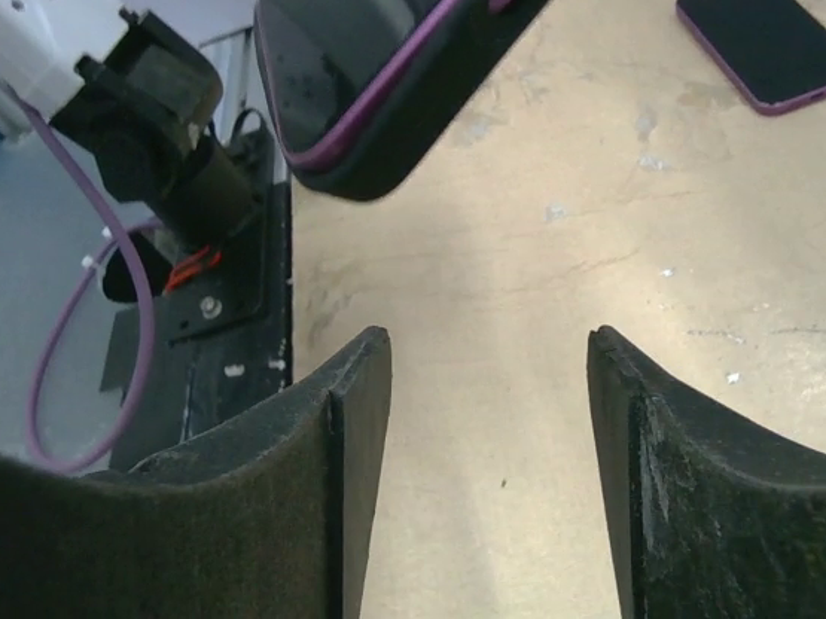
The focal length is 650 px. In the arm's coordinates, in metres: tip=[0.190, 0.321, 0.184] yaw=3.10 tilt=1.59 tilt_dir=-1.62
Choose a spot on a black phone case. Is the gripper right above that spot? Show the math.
Black phone case: at (463, 52)
Spot straight below the gripper: (489, 338)
Gap right in the image ~ 0.017 m (measured parallel to the ground, though from here the point appears left of the landing spot)
Gap up in the image ~ -0.001 m
Image right, in the arm's axes = (cos(yaw), sin(yaw)) = (cos(3.10), sin(3.10)) = (-0.999, 0.042)
Image up, in the arm's axes = (-sin(yaw), cos(yaw)) = (-0.042, -0.999)
Move = gap right * image right + gap up * image up = 0.017 * (-0.999, 0.042) + (-0.001) * (-0.042, -0.999) = (-0.017, 0.002) m
New position = tip + move = (0.190, 0.321) + (-0.017, 0.002) = (0.173, 0.323) m
Length of the move = sqrt((-0.017)**2 + 0.002**2) = 0.017 m
Lined up (within 0.02 m)? 0.017 < 0.02, so yes
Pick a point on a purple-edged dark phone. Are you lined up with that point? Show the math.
Purple-edged dark phone: at (779, 54)
Spot straight below the gripper: (489, 338)
Gap right in the image ~ 0.153 m
Gap up in the image ~ 0.299 m
Image right, in the arm's axes = (cos(yaw), sin(yaw)) = (cos(3.10), sin(3.10)) = (-0.999, 0.042)
Image up, in the arm's axes = (-sin(yaw), cos(yaw)) = (-0.042, -0.999)
Move = gap right * image right + gap up * image up = 0.153 * (-0.999, 0.042) + 0.299 * (-0.042, -0.999) = (-0.165, -0.292) m
New position = tip + move = (0.190, 0.321) + (-0.165, -0.292) = (0.025, 0.029) m
Length of the move = sqrt((-0.165)**2 + (-0.292)**2) = 0.335 m
Lined up (within 0.02 m)? 0.335 >= 0.02, so no
